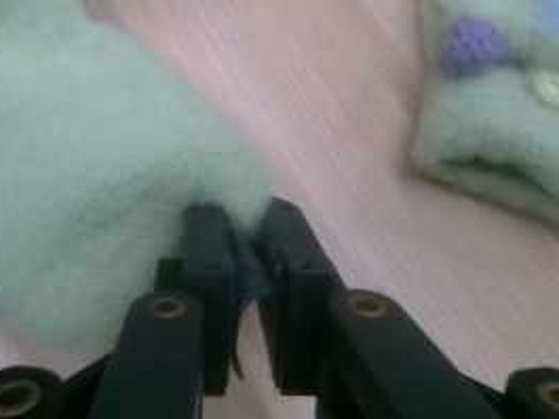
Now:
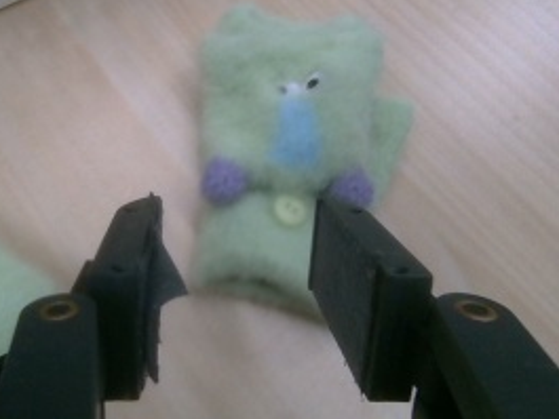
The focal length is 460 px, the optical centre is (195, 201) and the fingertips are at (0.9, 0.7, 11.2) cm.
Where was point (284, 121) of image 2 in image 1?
out of view
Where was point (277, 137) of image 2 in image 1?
out of view
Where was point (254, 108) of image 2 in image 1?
out of view
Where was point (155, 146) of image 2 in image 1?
[363, 12]
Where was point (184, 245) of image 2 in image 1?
[399, 125]
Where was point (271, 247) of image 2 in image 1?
[534, 125]
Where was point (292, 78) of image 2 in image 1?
out of view
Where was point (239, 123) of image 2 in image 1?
out of view
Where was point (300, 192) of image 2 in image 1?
out of view
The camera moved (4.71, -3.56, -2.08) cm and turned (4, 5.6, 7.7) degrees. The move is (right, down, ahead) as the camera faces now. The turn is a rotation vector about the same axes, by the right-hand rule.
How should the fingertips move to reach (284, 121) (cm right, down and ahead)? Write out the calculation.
Match in image 1: out of view, so can't triangulate
Estimated depth ≈ 15.6 cm
Right of the camera = (x - centre x) × depth / focal length = (284 - 195) × 15.6 / 460 = 3.0 cm
Down from the camera = (y - centre y) × depth / focal length = (121 - 201) × 15.6 / 460 = -2.7 cm
Offset = (right, down, depth) - fingertips = (3.0, -2.7, 15.6) - (0.9, 0.7, 11.2) = (2.1, -3.4, 4.4) cm
Between the fingers? no
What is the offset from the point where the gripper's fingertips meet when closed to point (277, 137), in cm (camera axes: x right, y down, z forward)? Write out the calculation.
Match in image 1: out of view, so can't triangulate
Estimated depth ≈ 15.4 cm
Right of the camera = (x - centre x) × depth / focal length = (277 - 195) × 15.4 / 460 = 2.7 cm
Down from the camera = (y - centre y) × depth / focal length = (137 - 201) × 15.4 / 460 = -2.1 cm
Offset = (right, down, depth) - fingertips = (2.7, -2.1, 15.4) - (0.9, 0.7, 11.2) = (1.8, -2.8, 4.2) cm
Between the fingers? no
